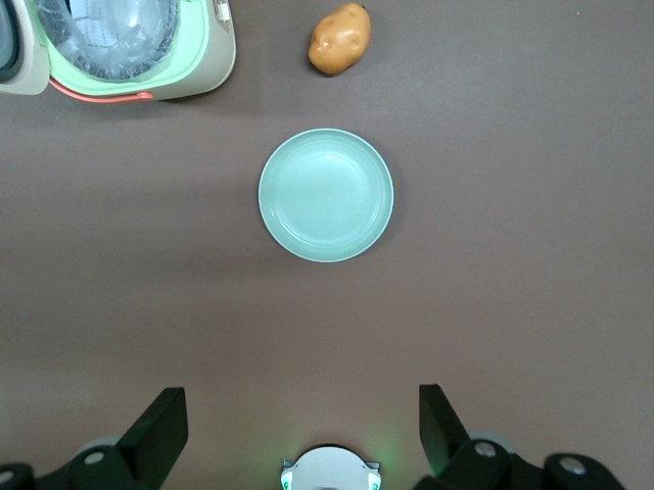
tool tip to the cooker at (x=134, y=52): 39 centimetres
